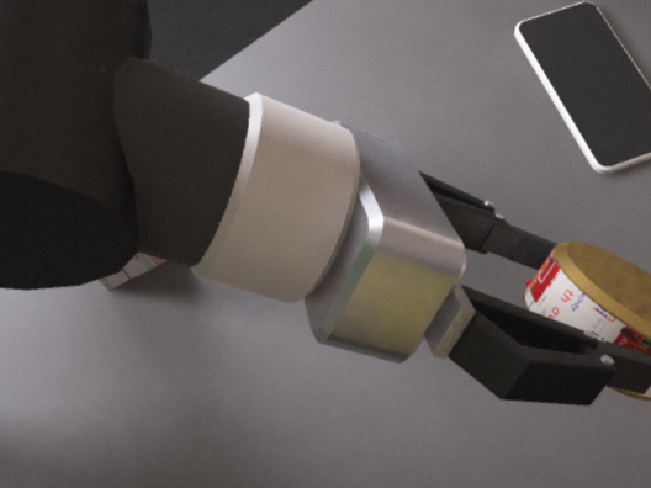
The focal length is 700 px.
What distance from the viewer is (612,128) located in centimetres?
53.2

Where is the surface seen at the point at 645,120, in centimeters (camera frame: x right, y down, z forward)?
(24.8, -9.6, 53.3)

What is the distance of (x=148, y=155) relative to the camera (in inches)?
8.79

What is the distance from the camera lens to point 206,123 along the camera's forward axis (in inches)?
9.13

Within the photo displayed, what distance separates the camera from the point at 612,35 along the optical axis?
0.570 meters

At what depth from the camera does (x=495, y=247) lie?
0.349 meters

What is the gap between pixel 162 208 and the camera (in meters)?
0.229

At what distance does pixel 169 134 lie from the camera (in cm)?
22.5

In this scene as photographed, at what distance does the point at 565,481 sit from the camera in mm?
434

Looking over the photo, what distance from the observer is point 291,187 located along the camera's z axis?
23.5 centimetres
